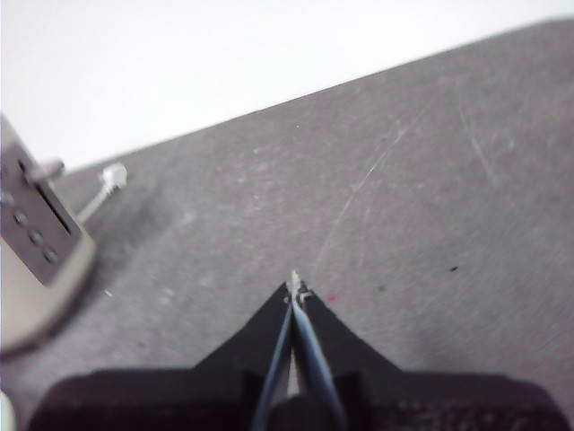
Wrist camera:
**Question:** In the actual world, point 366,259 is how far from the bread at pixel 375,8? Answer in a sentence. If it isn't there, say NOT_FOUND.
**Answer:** NOT_FOUND

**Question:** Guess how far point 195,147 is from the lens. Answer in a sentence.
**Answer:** From the lens, point 195,147 is about 27.3 in away.

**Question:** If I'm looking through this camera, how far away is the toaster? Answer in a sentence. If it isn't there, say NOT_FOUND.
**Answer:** The depth of the toaster is 14.0 in.

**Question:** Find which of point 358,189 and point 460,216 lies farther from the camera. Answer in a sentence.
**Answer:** Comparing point 460,216 and point 358,189, the more distant object is point 358,189.

